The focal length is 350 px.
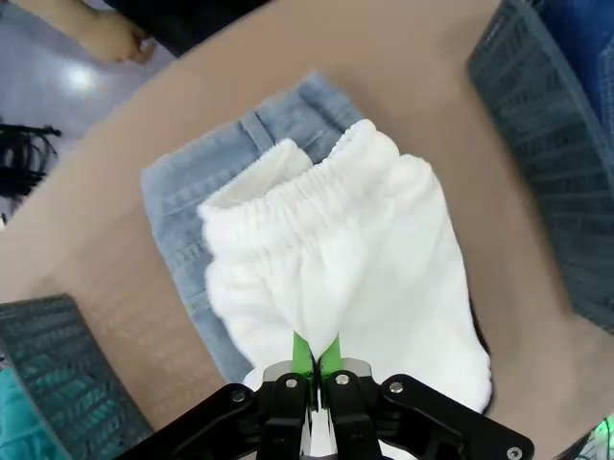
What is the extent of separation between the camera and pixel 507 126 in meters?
0.248

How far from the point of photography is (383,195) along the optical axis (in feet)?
0.452

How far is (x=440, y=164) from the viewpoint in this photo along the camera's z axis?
274mm

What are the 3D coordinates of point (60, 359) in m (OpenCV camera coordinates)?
(-0.232, 0.122, 0.255)

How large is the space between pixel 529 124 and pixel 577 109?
0.066 metres

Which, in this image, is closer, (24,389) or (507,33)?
(507,33)

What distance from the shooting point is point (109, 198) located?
30.6 cm

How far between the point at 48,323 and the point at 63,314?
28 millimetres

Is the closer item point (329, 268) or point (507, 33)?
point (329, 268)

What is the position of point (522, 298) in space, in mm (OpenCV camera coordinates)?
(201, 62, 274)

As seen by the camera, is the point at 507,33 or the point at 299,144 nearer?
the point at 507,33

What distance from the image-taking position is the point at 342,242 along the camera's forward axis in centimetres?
13.2

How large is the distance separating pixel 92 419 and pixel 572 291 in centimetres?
47.1

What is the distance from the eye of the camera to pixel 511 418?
0.280 meters

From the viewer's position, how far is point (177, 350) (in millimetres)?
308

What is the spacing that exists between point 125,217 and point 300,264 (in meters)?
0.246

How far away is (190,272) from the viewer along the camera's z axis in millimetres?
261

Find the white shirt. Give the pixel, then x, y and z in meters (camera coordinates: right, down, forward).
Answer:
(383, 268), at (0.033, 0.016, 0.143)
